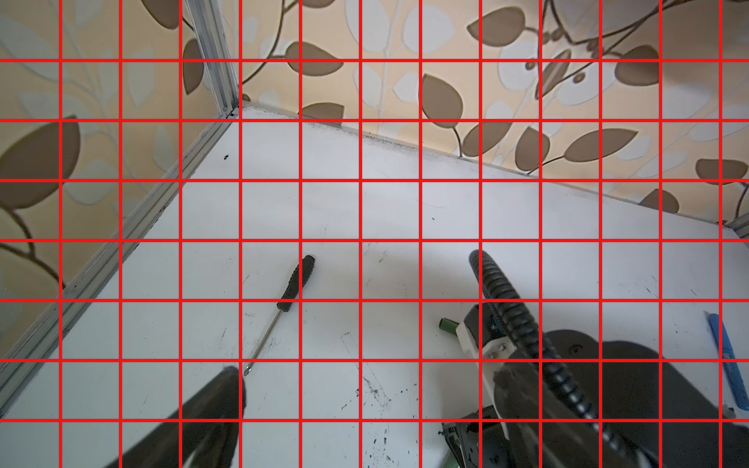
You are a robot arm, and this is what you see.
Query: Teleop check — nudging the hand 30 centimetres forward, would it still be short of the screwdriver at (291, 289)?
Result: Nope.
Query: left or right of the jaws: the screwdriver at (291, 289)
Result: Left.
